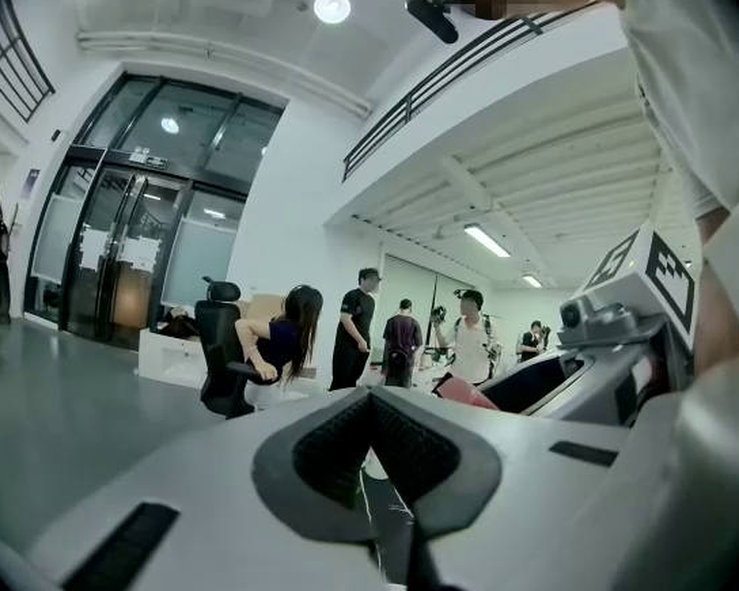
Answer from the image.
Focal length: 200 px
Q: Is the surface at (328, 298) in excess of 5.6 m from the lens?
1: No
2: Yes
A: 1
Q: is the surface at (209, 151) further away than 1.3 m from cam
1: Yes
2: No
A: 1
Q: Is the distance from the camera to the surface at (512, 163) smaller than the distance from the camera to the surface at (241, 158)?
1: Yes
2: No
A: 1
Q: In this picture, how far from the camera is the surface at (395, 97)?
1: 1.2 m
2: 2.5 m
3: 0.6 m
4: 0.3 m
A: 2
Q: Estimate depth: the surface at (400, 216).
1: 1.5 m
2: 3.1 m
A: 2
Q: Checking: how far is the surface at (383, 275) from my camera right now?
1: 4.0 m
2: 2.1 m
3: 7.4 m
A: 1
